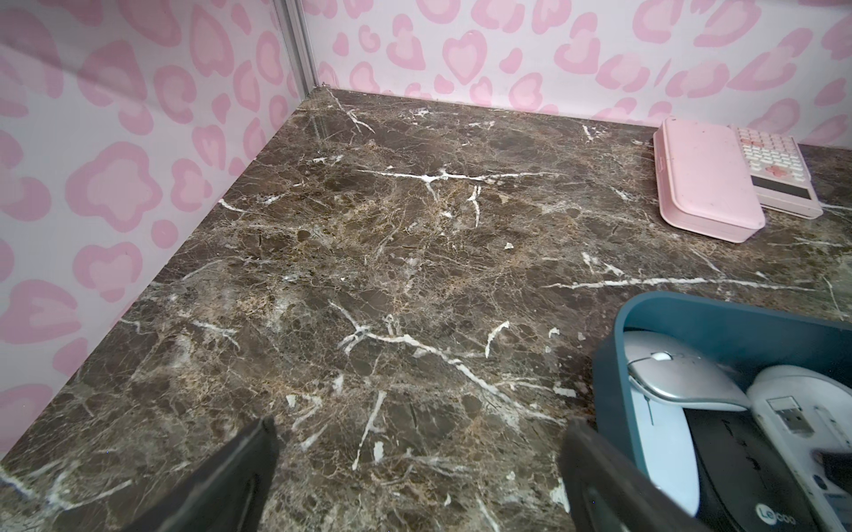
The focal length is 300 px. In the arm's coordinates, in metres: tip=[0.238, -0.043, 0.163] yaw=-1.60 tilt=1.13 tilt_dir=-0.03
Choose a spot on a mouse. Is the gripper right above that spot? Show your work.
Mouse: pixel (672, 373)
Spot straight below the gripper: (414, 478)
Error right in the image ~ 0.183 m
Error up in the image ~ 0.054 m
Image right, in the arm's axes = (cos(yaw), sin(yaw)) = (cos(-1.60), sin(-1.60)) = (-0.029, -1.000)
Image up, in the arm's axes = (-sin(yaw), cos(yaw)) = (1.000, -0.029)
Move = error right * image right + error up * image up = 0.183 * (-0.029, -1.000) + 0.054 * (1.000, -0.029) = (0.049, -0.185) m
Target = tip + move = (0.238, -0.043) + (0.049, -0.185) = (0.287, -0.228) m
Length of the move = sqrt(0.049**2 + (-0.185)**2) = 0.191 m
Lined up (within 0.02 m)? 0.191 >= 0.02, so no
